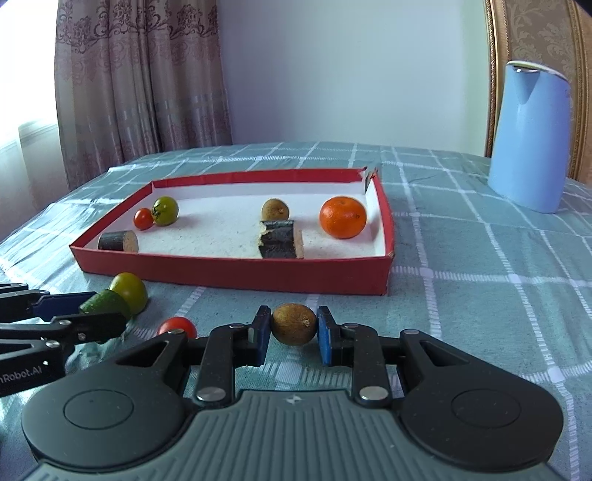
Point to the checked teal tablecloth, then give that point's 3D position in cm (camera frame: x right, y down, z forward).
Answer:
(481, 296), at (15.0, 4.0, 18.2)

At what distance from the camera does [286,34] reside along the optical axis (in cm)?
97.2

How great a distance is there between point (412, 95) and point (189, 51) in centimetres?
103.1

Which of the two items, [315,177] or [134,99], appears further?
[134,99]

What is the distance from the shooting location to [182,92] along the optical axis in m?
1.107

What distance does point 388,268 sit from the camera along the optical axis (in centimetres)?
18.4

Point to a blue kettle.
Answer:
(527, 137)

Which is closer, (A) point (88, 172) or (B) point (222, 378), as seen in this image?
(B) point (222, 378)

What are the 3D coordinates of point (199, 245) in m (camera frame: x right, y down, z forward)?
(-0.097, -0.002, 0.274)

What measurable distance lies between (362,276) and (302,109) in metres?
1.158

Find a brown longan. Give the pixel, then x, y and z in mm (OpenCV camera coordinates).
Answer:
[294,324], at (0, 37, 129)

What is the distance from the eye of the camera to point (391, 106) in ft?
3.141

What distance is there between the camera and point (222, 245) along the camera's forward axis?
272mm

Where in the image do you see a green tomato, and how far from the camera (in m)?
(165, 210), 0.303 m

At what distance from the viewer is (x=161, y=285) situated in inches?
8.82

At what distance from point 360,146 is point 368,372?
624 millimetres

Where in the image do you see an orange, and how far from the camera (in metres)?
(342,217), 0.252 metres

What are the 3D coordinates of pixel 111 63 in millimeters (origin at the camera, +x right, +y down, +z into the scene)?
(-690, -695, 703)

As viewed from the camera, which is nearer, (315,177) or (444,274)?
(444,274)

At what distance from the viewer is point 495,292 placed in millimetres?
183

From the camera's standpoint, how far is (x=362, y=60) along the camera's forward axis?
906 millimetres

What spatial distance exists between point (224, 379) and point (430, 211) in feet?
1.042

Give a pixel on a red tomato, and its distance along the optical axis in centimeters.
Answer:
[143,218], 30.6 centimeters
